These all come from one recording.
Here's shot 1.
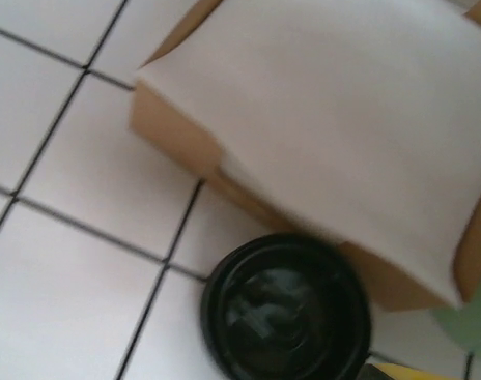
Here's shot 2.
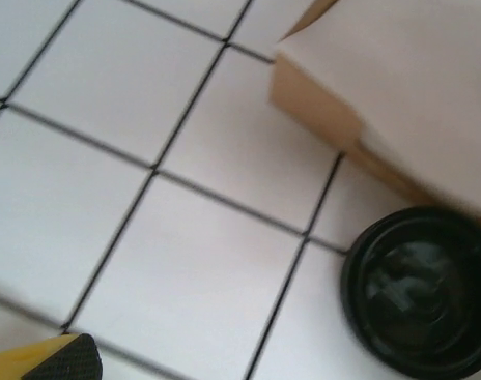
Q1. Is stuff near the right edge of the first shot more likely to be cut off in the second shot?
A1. Yes

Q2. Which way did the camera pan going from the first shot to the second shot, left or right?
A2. Left

